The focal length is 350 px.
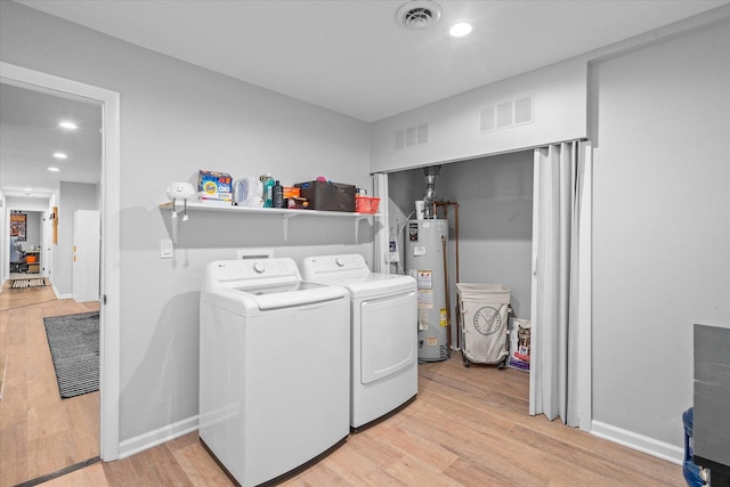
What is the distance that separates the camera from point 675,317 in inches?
76.7

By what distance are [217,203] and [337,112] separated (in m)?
1.58

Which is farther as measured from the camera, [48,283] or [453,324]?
[48,283]

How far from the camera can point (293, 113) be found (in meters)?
2.89

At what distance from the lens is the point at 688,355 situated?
1.91m

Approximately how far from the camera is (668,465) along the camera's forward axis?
190cm

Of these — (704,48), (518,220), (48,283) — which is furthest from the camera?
(48,283)

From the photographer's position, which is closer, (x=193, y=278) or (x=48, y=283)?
(x=193, y=278)

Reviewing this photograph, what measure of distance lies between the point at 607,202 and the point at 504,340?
63.5 inches

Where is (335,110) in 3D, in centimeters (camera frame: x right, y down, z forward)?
(-27, -123, 319)

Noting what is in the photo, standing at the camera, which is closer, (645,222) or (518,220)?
(645,222)

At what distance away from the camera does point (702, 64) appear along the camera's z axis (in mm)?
1869

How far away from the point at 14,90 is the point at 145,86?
1519 mm

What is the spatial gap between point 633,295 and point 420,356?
1.92 m

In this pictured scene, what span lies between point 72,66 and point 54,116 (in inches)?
81.8

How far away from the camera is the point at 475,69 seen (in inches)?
94.0

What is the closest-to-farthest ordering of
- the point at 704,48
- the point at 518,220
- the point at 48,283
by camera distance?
1. the point at 704,48
2. the point at 518,220
3. the point at 48,283

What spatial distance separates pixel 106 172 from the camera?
1.96 metres

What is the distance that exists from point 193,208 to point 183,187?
252 millimetres

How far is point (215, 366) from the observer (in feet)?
6.48

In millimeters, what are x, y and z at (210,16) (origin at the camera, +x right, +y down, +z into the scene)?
(-809, -1188, 1812)

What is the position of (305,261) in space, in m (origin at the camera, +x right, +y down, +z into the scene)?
(-0.48, 0.15, 2.78)

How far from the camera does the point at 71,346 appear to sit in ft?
12.9
